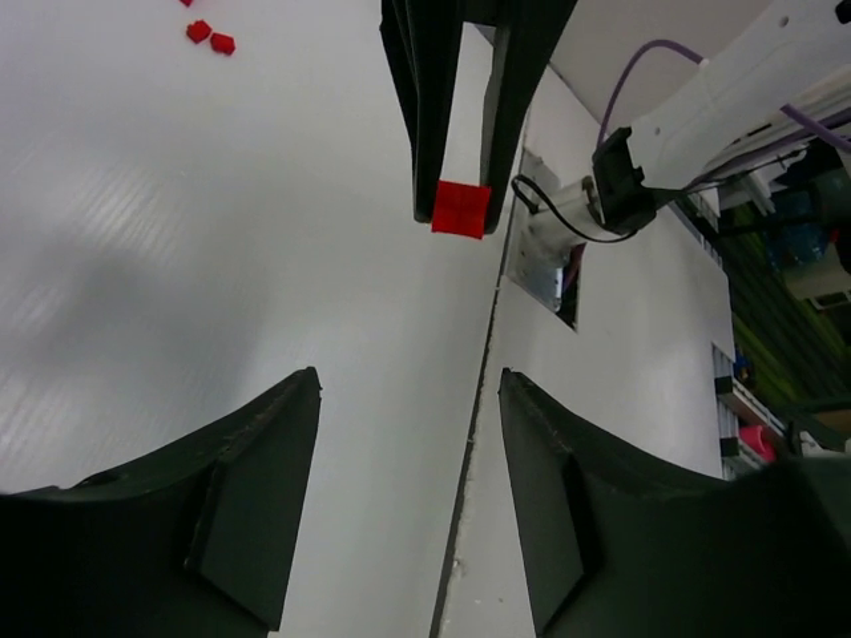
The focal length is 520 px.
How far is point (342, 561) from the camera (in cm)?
34.6
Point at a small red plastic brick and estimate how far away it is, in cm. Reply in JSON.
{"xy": [222, 43], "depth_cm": 39.0}
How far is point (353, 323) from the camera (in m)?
0.407
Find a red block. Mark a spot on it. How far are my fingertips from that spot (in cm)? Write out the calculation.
Where the fingertips would meet: at (406, 384), depth ≈ 14.9 cm
Red block: at (462, 202), depth ≈ 16.0 cm
Ahead = object depth − fingertip depth = 16.0 − 14.9 = 1.1 cm
Right of the fingertips ≈ 1.6 cm
Down from the fingertips ≈ -5.4 cm
Distance = √(ahead² + right² + down²) = √(1.1² + 1.6² + (-5.4)²) = 5.7 cm
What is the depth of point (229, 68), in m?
0.395
